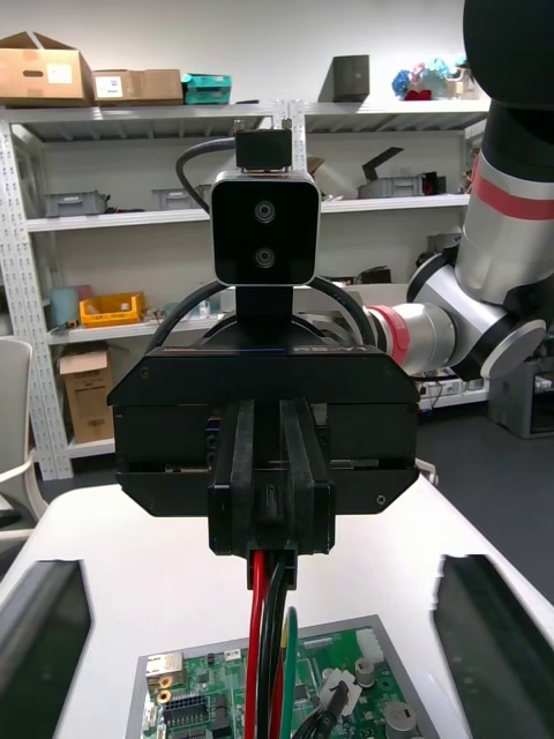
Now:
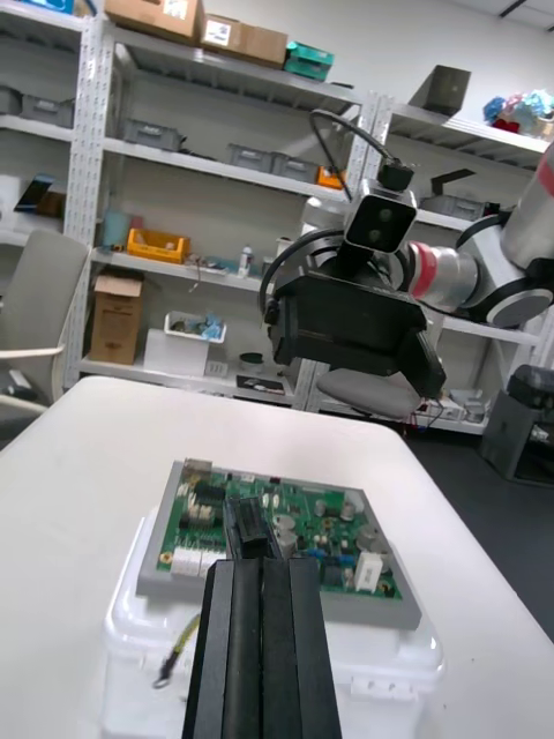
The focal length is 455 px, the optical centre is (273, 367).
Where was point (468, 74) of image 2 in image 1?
[366, 57]
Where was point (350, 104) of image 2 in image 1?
[261, 118]
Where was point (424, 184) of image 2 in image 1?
[357, 172]
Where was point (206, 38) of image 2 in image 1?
[99, 95]
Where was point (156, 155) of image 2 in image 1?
[83, 222]
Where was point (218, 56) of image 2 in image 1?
[117, 108]
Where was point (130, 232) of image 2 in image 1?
[81, 305]
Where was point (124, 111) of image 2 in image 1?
[40, 187]
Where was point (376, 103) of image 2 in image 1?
[286, 110]
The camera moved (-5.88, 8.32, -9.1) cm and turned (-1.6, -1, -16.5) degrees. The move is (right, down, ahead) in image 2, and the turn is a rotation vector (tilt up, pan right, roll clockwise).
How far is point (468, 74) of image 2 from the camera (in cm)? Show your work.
Match in image 1: (366, 57)
Lens distortion: too large to triangulate
Depth by eye ~ 262.6 cm
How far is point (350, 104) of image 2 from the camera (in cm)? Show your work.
Match in image 1: (261, 118)
Lens distortion: small
Without the rotation = (261, 118) rotated by (1.6, 1, 16.5) degrees = (343, 109)
Disparity in x = 343 - 350 = -7 px, too small to triangulate
Depth by eye ~ 276.6 cm
